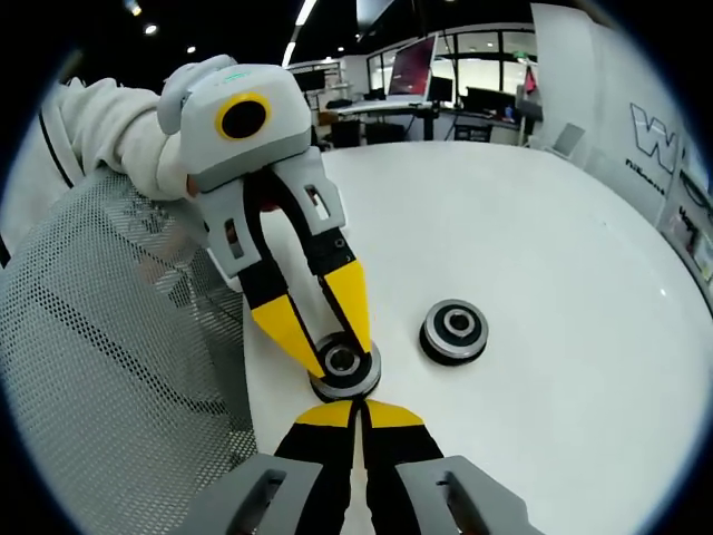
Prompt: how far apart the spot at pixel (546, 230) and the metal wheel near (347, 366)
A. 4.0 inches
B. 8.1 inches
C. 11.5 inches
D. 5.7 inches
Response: C

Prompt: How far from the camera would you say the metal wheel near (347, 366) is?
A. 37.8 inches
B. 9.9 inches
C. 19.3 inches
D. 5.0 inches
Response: D

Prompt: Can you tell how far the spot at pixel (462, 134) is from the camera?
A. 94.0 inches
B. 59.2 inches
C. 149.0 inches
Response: B

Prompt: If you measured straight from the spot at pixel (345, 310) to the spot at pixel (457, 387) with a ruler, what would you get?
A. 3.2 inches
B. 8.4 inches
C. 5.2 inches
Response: A

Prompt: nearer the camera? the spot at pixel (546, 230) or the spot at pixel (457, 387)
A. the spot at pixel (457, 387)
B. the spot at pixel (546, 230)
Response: A

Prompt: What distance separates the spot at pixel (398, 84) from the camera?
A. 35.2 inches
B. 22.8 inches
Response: B

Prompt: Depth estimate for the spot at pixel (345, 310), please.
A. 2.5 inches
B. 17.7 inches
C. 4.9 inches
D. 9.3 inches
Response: C

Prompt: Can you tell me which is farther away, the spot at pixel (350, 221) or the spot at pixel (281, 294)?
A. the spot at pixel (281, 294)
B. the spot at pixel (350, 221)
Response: B

